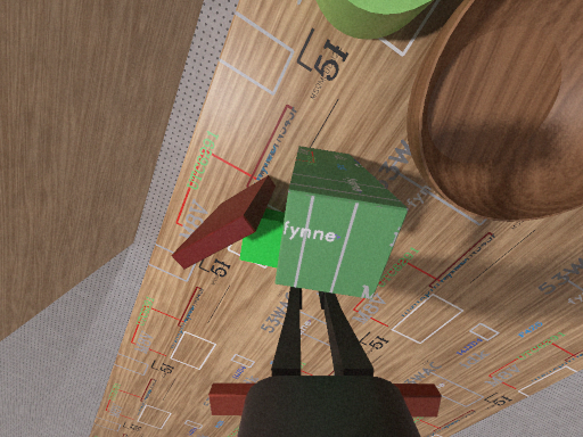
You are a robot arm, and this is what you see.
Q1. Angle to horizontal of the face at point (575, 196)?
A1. ~87 degrees.

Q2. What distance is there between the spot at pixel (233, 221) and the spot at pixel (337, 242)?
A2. ~68 mm.

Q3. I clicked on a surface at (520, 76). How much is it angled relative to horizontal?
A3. ~0 degrees.

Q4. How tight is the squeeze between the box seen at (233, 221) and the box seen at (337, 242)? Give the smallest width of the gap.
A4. ~17 mm.

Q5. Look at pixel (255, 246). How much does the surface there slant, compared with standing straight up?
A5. ~90 degrees.

